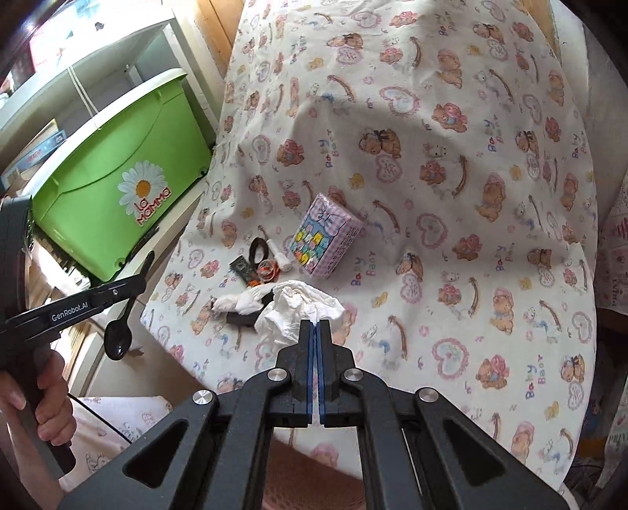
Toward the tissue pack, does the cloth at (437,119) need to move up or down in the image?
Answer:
Down
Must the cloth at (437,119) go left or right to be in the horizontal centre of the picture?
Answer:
Left
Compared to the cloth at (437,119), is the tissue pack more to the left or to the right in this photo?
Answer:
Left
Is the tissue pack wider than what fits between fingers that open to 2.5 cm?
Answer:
Yes
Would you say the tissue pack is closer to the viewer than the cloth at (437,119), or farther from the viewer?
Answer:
Farther
